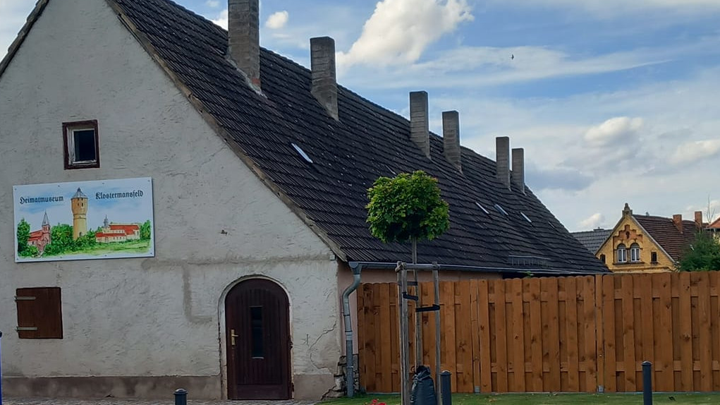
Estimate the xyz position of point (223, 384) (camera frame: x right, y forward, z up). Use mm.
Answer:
(-2492, 19843, -3307)

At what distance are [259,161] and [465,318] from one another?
4.75 m

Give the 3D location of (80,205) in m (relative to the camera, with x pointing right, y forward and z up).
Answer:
(-5.39, 21.02, -0.06)

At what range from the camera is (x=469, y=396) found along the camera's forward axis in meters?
19.4

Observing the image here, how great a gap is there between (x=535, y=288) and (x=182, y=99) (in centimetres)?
738

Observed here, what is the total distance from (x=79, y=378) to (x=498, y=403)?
8.21 metres

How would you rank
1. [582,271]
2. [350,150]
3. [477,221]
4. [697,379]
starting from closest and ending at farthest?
[697,379] < [350,150] < [477,221] < [582,271]

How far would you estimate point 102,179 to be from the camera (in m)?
20.9

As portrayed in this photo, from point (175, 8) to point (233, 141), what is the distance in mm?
6755

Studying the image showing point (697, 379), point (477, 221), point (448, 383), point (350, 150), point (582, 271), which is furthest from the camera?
point (582, 271)

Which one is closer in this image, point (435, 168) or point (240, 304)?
point (240, 304)

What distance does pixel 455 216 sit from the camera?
30150 millimetres

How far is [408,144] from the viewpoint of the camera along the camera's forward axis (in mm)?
35106

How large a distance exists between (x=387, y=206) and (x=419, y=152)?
19.8 meters

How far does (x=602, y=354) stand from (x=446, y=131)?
20.9 metres

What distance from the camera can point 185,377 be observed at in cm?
2006

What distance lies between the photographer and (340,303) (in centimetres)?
1919

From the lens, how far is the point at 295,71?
29.4m

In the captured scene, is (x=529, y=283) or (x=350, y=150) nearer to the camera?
(x=529, y=283)

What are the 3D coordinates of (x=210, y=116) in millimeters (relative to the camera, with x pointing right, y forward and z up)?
(-2745, 19990, 1573)

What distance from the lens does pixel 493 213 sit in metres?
35.6

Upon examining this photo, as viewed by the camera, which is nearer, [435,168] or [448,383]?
[448,383]

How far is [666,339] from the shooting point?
62.7 ft
